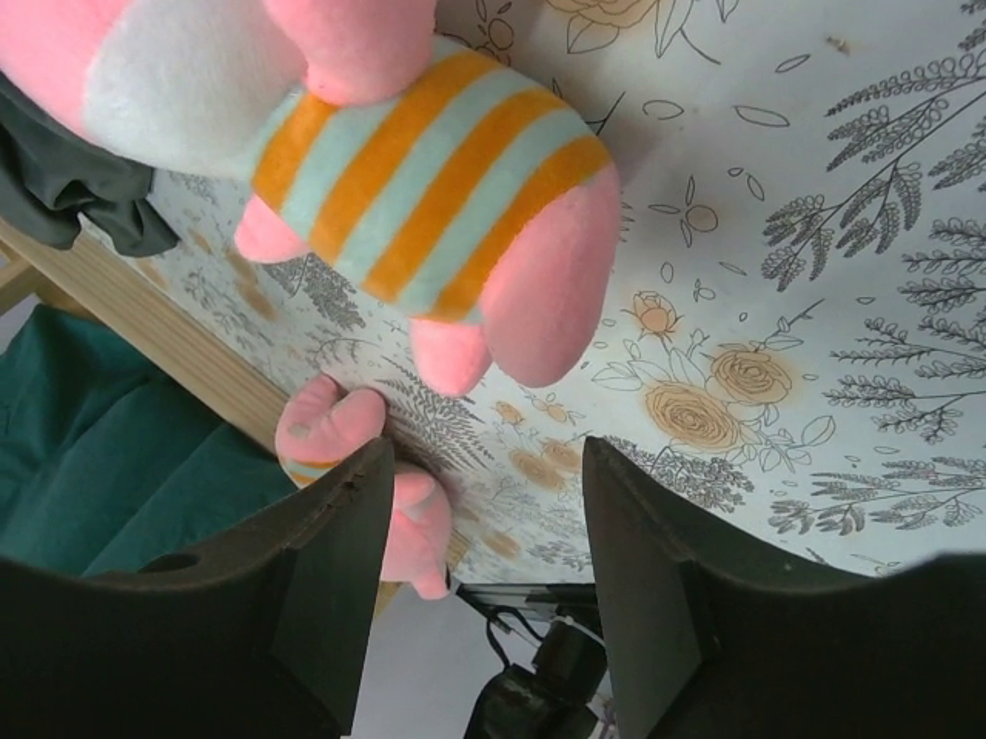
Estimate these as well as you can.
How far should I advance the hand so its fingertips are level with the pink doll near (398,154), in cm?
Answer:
4.4 centimetres along the approach axis.
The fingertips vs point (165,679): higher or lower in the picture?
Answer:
The fingertips are higher in the picture.
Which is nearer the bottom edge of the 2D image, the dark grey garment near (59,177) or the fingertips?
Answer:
The fingertips are closer to the bottom edge than the dark grey garment near (59,177).
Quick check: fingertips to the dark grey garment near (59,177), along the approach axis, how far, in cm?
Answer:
Approx. 24.1 centimetres.
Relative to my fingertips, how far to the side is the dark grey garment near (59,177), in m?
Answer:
Close to 0.261 metres to the left.
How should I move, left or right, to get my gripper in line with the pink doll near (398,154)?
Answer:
left
